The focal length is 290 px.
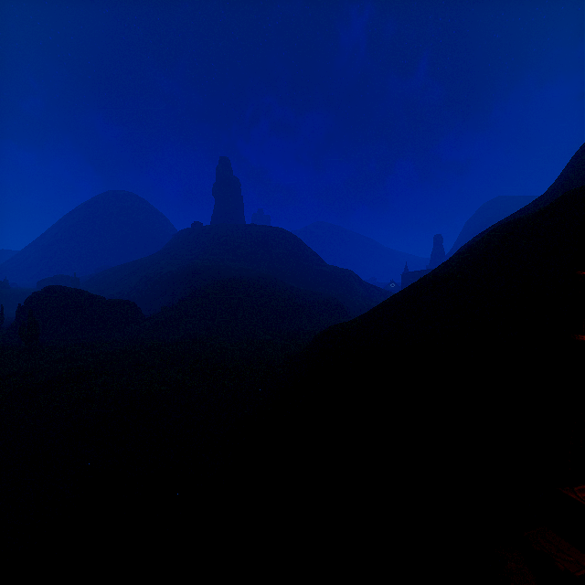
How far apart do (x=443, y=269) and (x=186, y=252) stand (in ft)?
227

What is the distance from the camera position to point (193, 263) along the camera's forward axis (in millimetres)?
58062

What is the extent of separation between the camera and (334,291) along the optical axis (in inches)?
2468

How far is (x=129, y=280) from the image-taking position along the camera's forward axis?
6381 centimetres

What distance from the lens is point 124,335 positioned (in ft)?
95.0

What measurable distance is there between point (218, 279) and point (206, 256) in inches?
832

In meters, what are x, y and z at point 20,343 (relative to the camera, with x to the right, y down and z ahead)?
(-22.63, 4.22, 24.34)

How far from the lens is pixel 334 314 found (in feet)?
148

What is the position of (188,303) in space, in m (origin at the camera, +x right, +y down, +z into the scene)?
(-13.06, 1.44, 36.81)

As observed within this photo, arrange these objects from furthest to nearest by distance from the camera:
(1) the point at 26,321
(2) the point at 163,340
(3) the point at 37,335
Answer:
(1) the point at 26,321, (2) the point at 163,340, (3) the point at 37,335

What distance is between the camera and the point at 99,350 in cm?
2131

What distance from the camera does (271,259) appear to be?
227 ft

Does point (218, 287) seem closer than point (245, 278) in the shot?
Yes

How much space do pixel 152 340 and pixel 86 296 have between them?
1236 centimetres

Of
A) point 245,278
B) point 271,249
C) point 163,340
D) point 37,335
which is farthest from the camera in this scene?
point 271,249

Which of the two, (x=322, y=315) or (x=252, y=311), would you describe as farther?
(x=322, y=315)

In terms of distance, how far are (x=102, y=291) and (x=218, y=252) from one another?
25.6 meters

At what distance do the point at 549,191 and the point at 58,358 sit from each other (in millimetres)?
44260

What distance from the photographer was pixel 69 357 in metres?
19.0

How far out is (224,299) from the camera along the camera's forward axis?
3844 centimetres

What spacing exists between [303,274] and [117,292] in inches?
1537

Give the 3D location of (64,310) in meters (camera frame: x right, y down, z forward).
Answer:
(-23.04, 1.80, 29.55)
